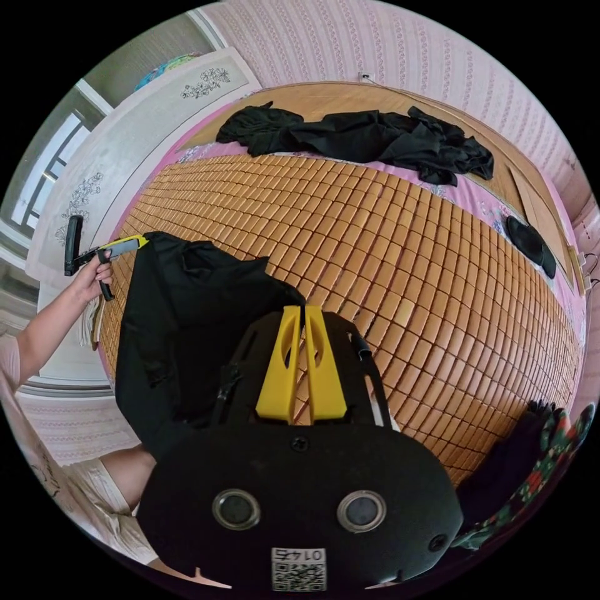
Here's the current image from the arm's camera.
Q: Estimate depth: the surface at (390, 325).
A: It's roughly 23.9 cm from the lens.
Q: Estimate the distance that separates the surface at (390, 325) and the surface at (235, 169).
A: Around 57.1 cm.
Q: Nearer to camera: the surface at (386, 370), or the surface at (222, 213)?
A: It looks like the surface at (386, 370) is nearer.
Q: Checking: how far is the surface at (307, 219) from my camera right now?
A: Approximately 31.1 cm.
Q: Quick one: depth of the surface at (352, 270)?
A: Depth: 26.8 cm.
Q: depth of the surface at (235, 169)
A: Looks like 40.6 cm.
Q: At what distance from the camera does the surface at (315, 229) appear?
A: The surface at (315, 229) sits about 30.1 cm away.
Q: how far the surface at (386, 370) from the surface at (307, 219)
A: It comes to 29.4 cm.
